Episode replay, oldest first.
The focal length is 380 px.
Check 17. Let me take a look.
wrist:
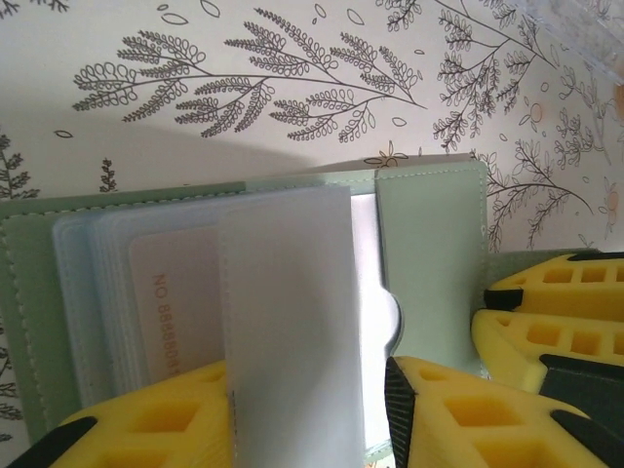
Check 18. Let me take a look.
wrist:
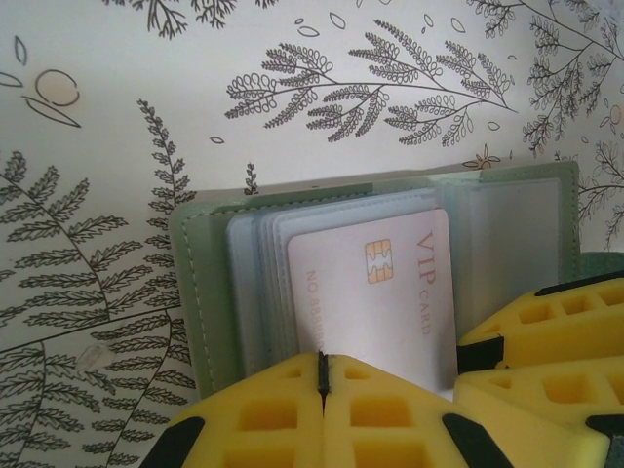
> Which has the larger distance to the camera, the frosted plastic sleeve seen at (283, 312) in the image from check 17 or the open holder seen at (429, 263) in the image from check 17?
the open holder
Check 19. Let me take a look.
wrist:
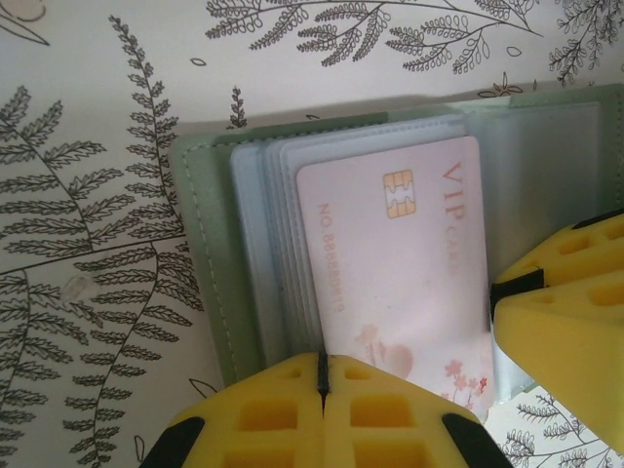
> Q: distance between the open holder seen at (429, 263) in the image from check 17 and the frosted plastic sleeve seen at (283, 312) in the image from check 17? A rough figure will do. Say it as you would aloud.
seven centimetres
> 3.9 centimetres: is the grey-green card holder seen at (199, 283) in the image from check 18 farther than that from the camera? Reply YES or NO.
YES
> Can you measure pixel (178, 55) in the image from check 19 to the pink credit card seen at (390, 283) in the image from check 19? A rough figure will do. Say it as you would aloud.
seven centimetres
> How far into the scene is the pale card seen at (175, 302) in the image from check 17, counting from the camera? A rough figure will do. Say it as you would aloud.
nine centimetres
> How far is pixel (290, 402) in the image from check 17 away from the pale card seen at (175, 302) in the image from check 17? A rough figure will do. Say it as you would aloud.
four centimetres
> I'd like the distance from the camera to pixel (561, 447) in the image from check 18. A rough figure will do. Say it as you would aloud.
eight centimetres
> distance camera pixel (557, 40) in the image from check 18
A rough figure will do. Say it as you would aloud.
fifteen centimetres
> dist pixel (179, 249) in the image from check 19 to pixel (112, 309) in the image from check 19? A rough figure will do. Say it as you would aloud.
two centimetres
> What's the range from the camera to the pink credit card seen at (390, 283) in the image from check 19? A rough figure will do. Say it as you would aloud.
ten centimetres
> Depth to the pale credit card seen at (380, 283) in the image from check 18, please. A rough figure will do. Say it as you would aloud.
ten centimetres
